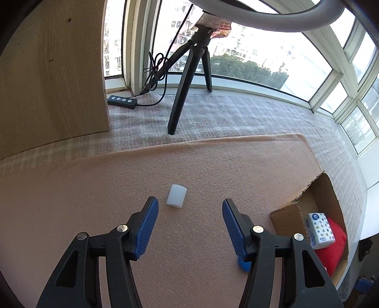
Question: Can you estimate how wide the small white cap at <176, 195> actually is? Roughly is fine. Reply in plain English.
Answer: The span of the small white cap at <176, 195> from edge to edge is 2 centimetres.

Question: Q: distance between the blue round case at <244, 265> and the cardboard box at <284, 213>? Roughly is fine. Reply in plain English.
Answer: The estimated distance from the cardboard box at <284, 213> to the blue round case at <244, 265> is 10 centimetres.

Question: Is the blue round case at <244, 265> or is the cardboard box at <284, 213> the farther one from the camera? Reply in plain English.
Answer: Of the blue round case at <244, 265> and the cardboard box at <284, 213>, the more remote from the camera is the cardboard box.

